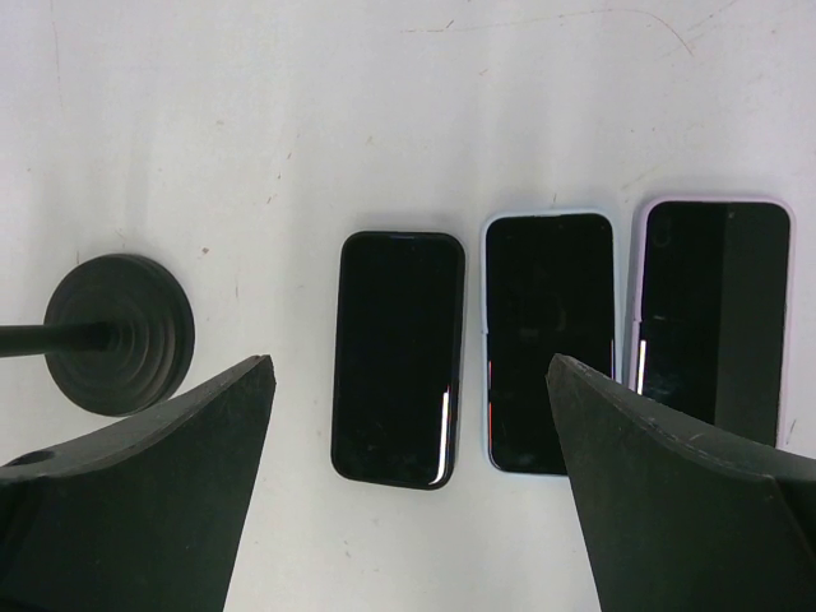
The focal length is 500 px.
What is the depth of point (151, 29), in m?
0.348
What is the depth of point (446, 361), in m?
0.294
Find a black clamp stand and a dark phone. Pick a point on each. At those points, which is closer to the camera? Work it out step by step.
Black clamp stand: pixel (115, 341), depth: about 33.0 cm
Dark phone: pixel (551, 264), depth: about 28.0 cm
Comparison: 28.0 < 33.0
Closer: dark phone
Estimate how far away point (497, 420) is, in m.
0.286
